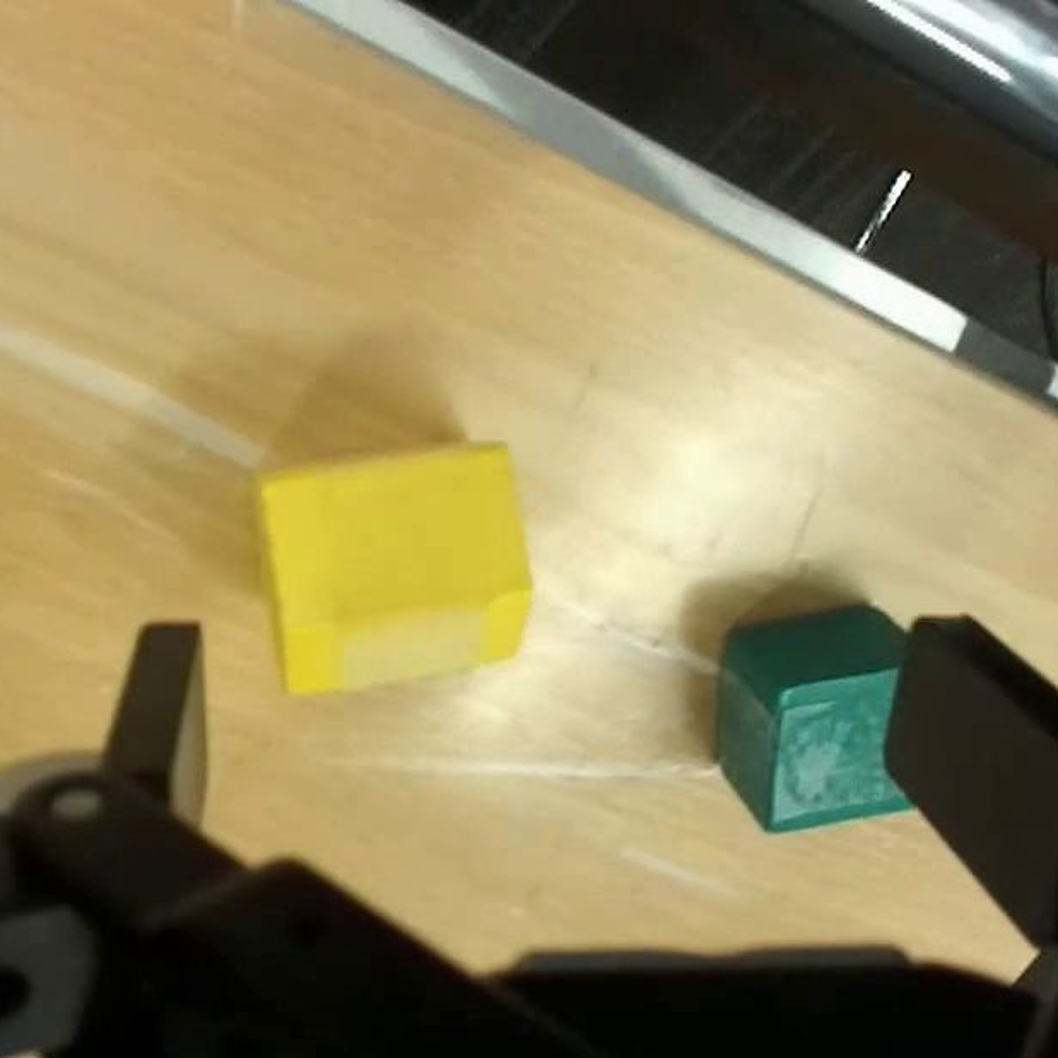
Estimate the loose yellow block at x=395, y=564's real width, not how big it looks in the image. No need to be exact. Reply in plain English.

That'd be about 4 centimetres.

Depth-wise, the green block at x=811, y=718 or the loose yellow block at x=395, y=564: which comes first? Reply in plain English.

The loose yellow block is closer.

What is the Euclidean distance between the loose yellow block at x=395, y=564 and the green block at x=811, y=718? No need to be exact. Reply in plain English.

approx 9 centimetres

